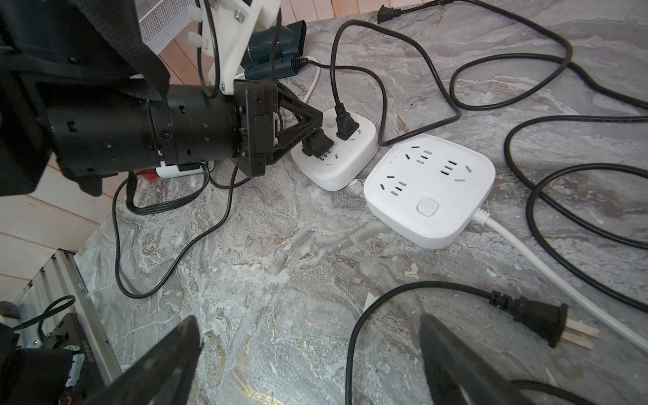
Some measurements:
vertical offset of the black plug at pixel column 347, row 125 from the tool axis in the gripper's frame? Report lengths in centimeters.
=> Up 3.9 cm
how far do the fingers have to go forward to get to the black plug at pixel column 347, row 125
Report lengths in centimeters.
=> 22.5 cm
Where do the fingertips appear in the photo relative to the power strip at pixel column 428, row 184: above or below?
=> Below
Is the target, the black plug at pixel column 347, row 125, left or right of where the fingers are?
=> Right
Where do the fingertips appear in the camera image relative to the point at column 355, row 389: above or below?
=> Above
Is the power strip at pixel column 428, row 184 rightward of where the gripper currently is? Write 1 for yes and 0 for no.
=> 1
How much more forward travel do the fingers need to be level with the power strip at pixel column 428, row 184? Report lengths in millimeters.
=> 140 mm
